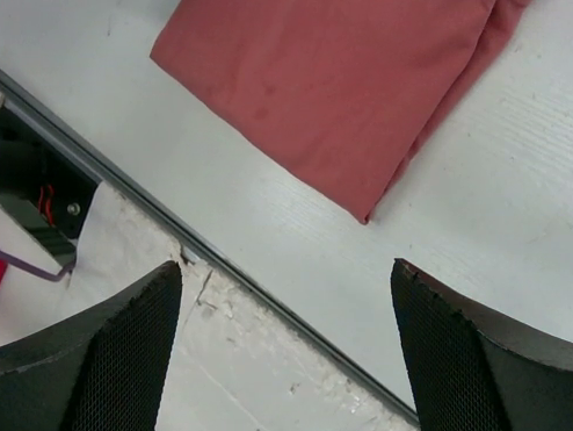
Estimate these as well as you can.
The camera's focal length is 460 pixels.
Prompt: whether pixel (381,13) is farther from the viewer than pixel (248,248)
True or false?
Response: false

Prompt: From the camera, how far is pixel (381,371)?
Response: ~36.6 cm

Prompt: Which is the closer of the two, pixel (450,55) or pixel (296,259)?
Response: pixel (450,55)

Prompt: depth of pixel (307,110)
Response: ~36.1 cm

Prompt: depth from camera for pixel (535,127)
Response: ~31.0 cm

